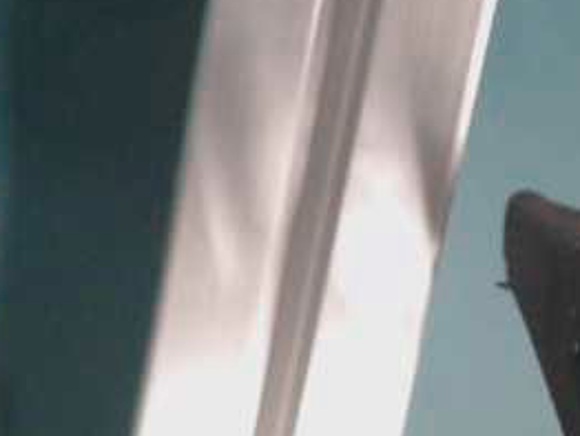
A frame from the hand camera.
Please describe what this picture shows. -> The picture is a blurred close-up of a pale, shiny strip with a groove along its length, set at a slant against a bluish-green background, with a dark, tapered object at the right edge.
is the spot at <488, 333> further away than 6 in from cam -> Yep
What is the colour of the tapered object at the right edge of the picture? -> The tapered object is dark brown, close to black.
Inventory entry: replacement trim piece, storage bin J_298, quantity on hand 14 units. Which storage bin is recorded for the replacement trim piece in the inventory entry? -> The recorded storage bin is J_298.
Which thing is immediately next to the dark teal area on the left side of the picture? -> A pale, shiny, slanted strip is next to the dark teal area.
